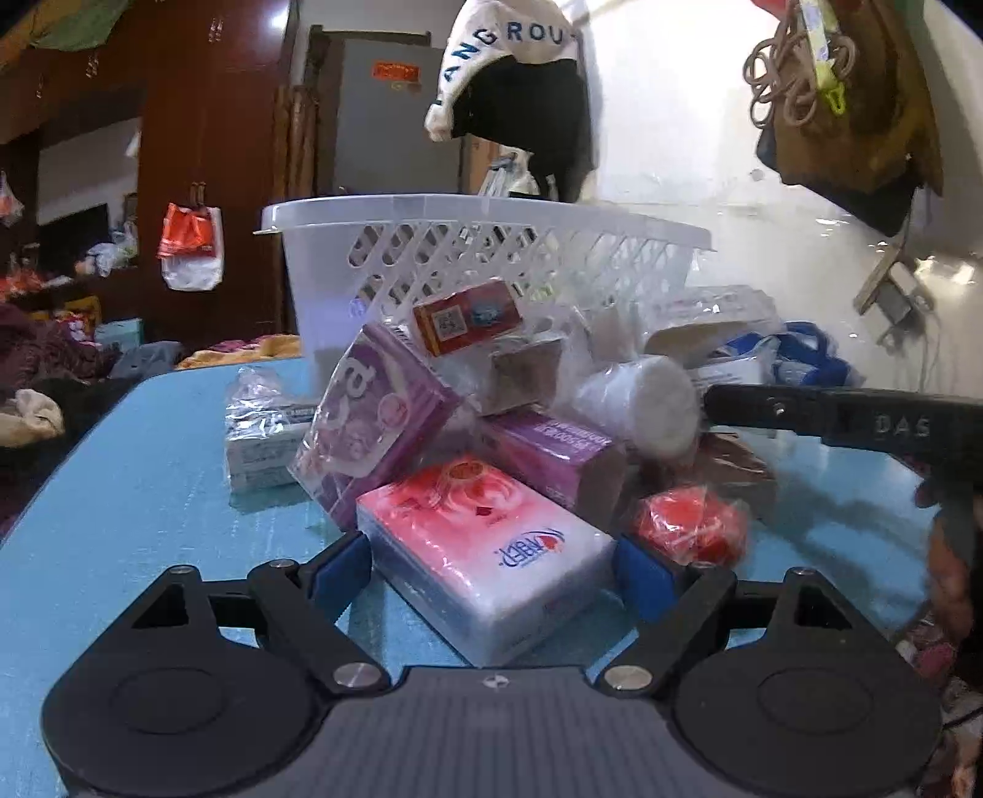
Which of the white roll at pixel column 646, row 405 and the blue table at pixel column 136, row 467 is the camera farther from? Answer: the blue table
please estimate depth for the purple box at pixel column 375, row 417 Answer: around 16.3 cm
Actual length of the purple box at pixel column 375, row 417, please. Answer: around 6.8 cm
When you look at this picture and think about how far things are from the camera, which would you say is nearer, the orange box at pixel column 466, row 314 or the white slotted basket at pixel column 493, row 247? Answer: the orange box
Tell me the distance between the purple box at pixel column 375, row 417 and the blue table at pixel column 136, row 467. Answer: around 16.5 cm
